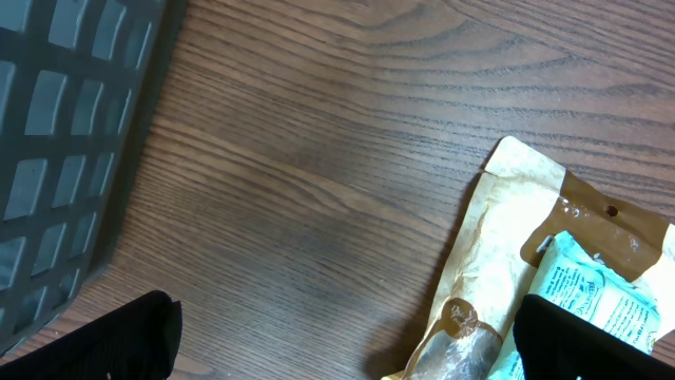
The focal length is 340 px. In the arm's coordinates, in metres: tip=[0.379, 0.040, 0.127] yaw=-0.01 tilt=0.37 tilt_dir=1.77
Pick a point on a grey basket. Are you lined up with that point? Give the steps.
Grey basket: at (80, 45)
Where the gripper would land: (354, 221)
Offset right in the image ≈ -0.113 m
Offset up in the image ≈ 0.089 m
Image right, in the arm's axes = (cos(yaw), sin(yaw)) = (cos(-0.01), sin(-0.01)) = (1.000, -0.010)
Image up, in the arm's axes = (-sin(yaw), cos(yaw)) = (0.010, 1.000)
Move = offset right × image right + offset up × image up = -0.113 × (1.000, -0.010) + 0.089 × (0.010, 1.000) = (-0.112, 0.090) m
New position = tip + move = (0.379, 0.040) + (-0.112, 0.090) = (0.267, 0.130) m
Length of the move = √((-0.112)² + 0.090²) = 0.144 m
Lined up (within 0.02 m)? 0.144 ≥ 0.02, so no
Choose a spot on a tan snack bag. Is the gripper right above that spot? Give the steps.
Tan snack bag: at (533, 202)
Where the gripper would land: (354, 221)
Offset right in the image ≈ 0.107 m
Offset up in the image ≈ 0.017 m
Image right, in the arm's axes = (cos(yaw), sin(yaw)) = (cos(-0.01), sin(-0.01)) = (1.000, -0.010)
Image up, in the arm's axes = (-sin(yaw), cos(yaw)) = (0.010, 1.000)
Move = offset right × image right + offset up × image up = 0.107 × (1.000, -0.010) + 0.017 × (0.010, 1.000) = (0.107, 0.016) m
New position = tip + move = (0.379, 0.040) + (0.107, 0.016) = (0.486, 0.056) m
Length of the move = √(0.107² + 0.016²) = 0.108 m
Lined up (within 0.02 m)? 0.108 ≥ 0.02, so no
